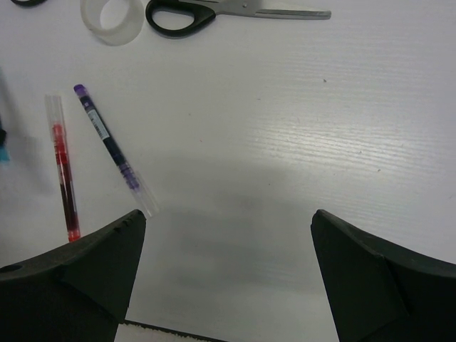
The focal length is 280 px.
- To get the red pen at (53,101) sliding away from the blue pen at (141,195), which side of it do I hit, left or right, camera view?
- Right
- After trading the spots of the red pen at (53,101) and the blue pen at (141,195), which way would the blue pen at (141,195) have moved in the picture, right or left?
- Left
